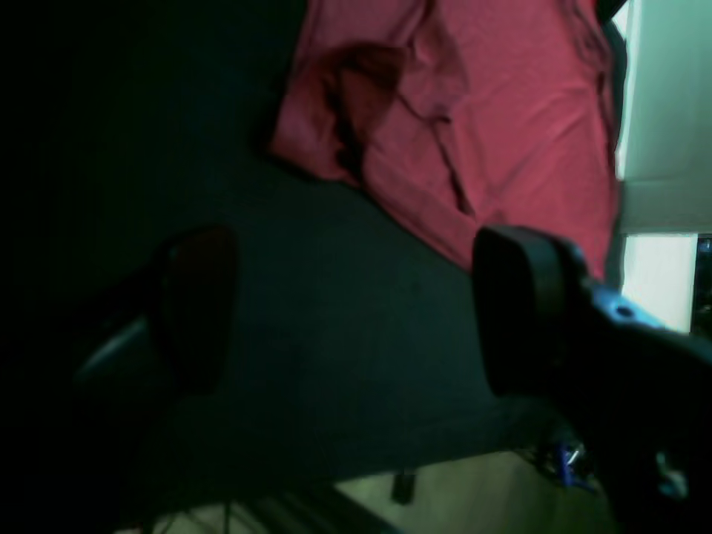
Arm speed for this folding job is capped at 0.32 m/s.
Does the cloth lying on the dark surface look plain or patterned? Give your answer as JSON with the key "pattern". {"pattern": "plain"}
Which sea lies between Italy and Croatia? The Adriatic Sea lies between Italy and Croatia.
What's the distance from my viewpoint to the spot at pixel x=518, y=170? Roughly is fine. 18 inches
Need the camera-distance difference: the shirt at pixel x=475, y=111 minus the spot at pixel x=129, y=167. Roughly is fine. 8 inches
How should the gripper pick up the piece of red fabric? Pinch a raised fold and lift gently.
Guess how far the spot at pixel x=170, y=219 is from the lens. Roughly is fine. 8 inches
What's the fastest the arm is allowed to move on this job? The arm may move at up to 0.32 m/s.
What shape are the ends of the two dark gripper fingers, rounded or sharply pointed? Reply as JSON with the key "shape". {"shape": "rounded"}
